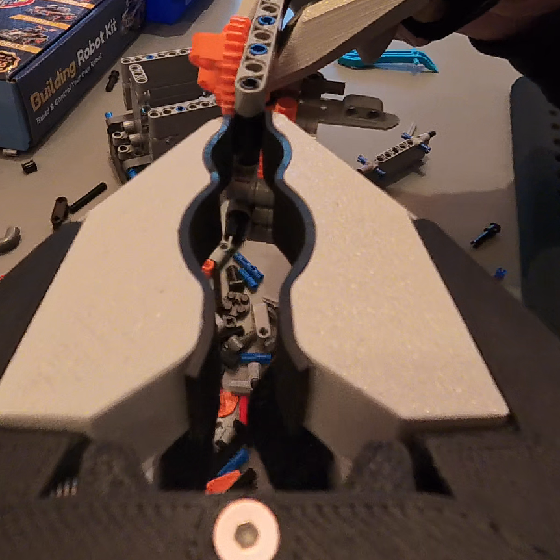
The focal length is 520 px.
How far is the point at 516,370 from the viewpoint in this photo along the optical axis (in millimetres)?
74

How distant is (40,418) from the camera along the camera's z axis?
0.218ft

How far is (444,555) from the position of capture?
0.181 ft

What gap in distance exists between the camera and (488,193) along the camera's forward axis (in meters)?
0.380

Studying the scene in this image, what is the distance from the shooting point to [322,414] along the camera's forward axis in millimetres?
76

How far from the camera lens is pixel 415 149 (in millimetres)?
372

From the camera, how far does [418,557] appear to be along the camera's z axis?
0.055 meters

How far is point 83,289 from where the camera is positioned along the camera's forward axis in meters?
0.081

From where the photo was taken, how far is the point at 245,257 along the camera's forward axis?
32.4 cm
